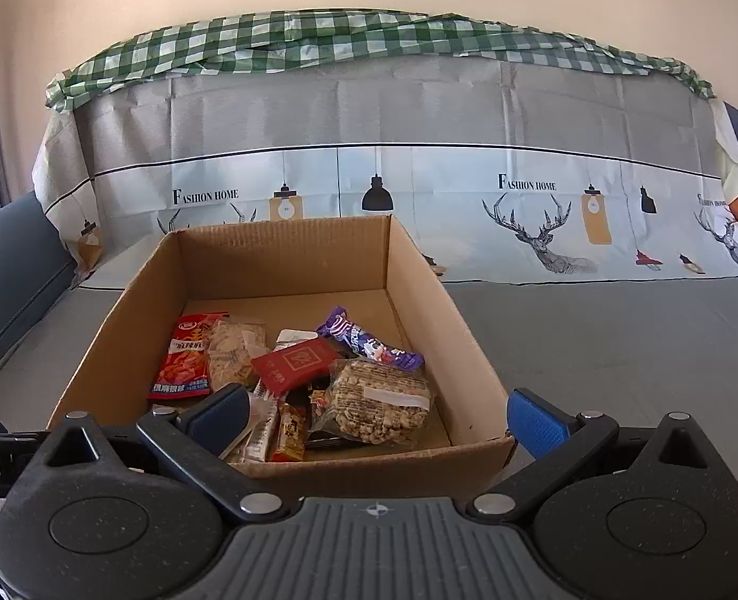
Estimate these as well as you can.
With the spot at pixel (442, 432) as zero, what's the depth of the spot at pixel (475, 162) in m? 0.389 m
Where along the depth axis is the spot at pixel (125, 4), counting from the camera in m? 0.609 m
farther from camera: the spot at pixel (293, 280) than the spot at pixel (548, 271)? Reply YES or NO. NO
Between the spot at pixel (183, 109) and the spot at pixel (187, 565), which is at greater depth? the spot at pixel (183, 109)
